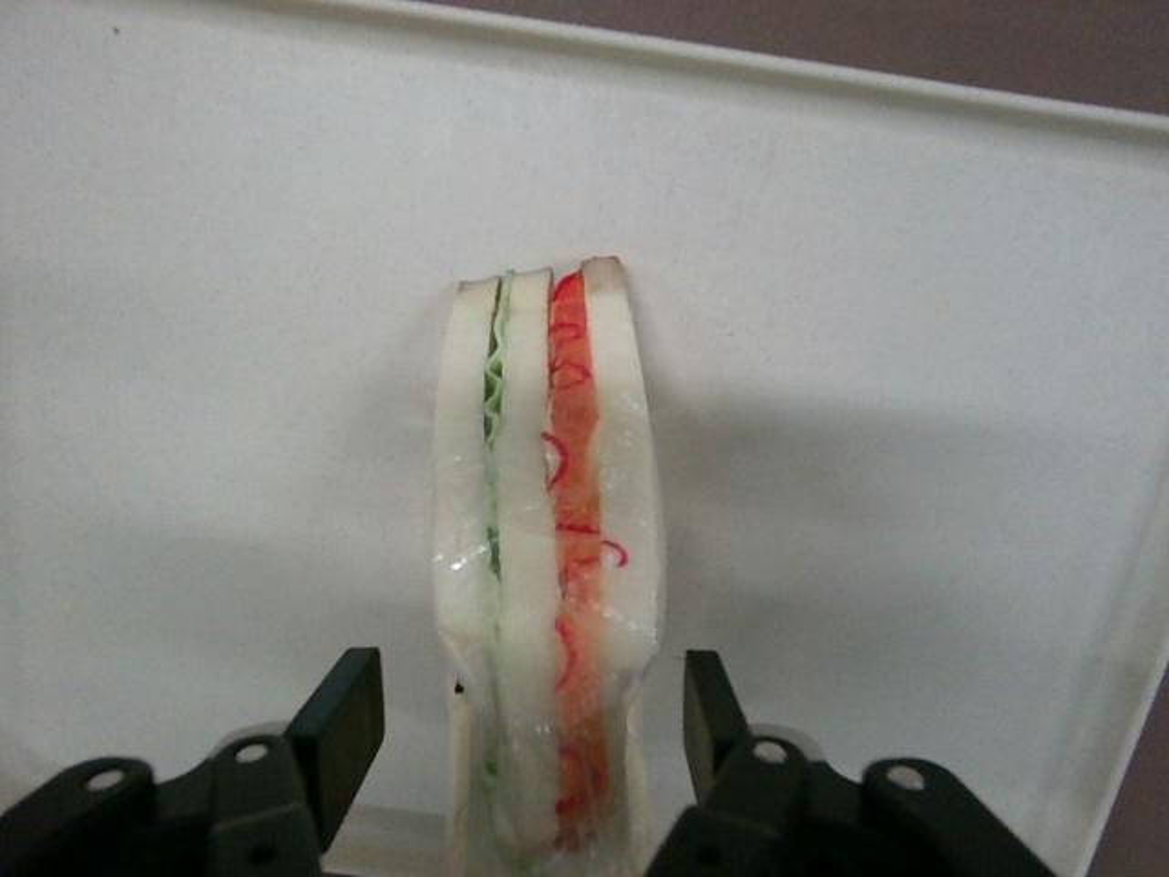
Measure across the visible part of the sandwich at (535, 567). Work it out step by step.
Actual size ≈ 4.8 cm
Endpoints: (433, 567), (665, 567)
Size in the image = 665 − 433 = 232 px
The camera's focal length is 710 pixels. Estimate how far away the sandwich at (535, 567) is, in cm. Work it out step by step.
Distance = focal length × actual size / size in the image = 710 × 4.8 / 232 = 14.7 cm
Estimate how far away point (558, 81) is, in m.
0.188
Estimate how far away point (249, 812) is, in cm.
9.6
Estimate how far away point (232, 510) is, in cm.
21.9
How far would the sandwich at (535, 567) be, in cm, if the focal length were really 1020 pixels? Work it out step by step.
Distance = focal length × actual size / size in the image = 1020 × 4.8 / 232 = 21.1 cm
